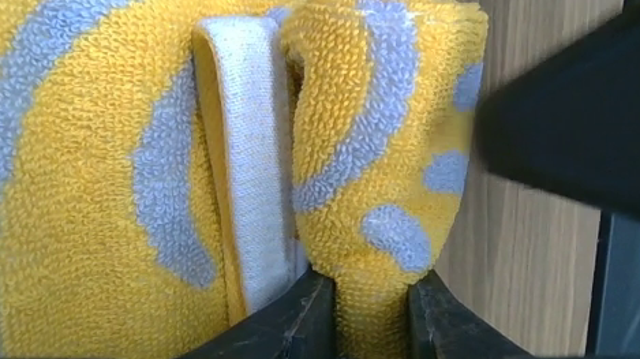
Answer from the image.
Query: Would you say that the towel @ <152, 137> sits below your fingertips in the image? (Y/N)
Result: N.
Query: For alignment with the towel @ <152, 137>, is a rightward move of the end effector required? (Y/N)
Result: N.
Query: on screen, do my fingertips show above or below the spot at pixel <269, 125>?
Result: Below.
